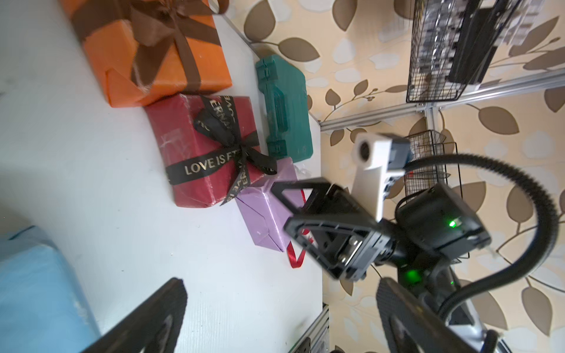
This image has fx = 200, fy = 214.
1. The black ribbon is on the left or the right of the end effector?
left
2. What is the fingertip distance to the lilac box at column 265, row 214?
approx 27.2 cm
3. to reach the dark red box at column 183, row 143 do the jaws go right?
No.
4. How far should I advance the hand so its fingertips are level with the dark red box at column 183, row 143?
17.0 cm.
5. State the up/down offset of the black ribbon from the gripper's pointing line in the gripper frame.
Around 3.4 cm up, I think.
6. Determine if the end effector, advanced 10 cm along its pointing direction, would still be short of the black ribbon.
Yes.
